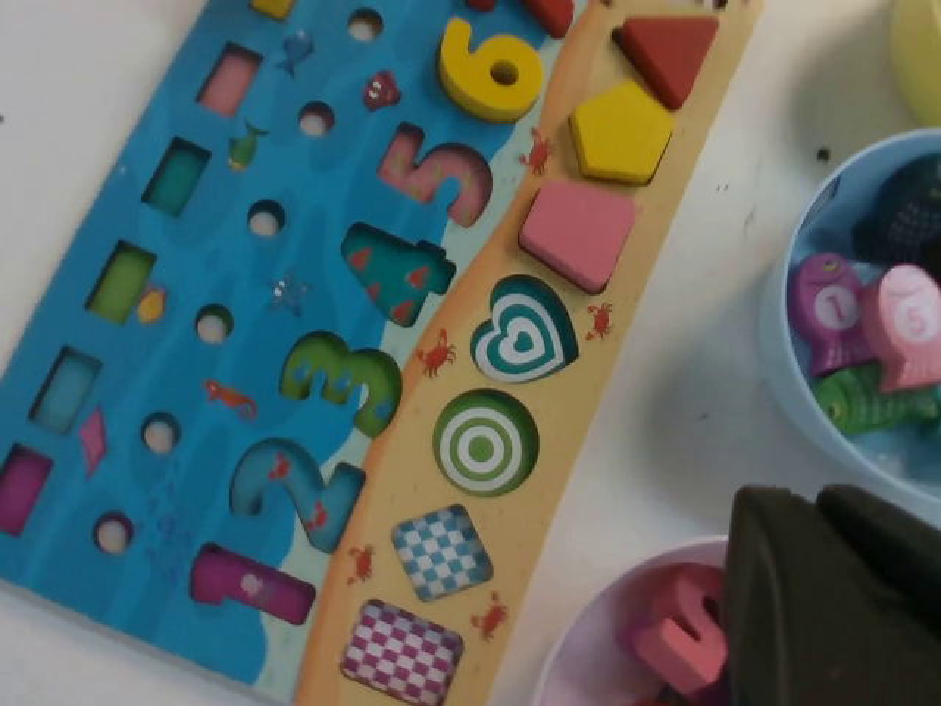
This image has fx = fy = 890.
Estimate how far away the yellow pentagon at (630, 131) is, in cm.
30.3
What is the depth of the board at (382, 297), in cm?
29.6
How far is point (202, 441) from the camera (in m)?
0.28
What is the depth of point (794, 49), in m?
0.33
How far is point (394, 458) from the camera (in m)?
0.29
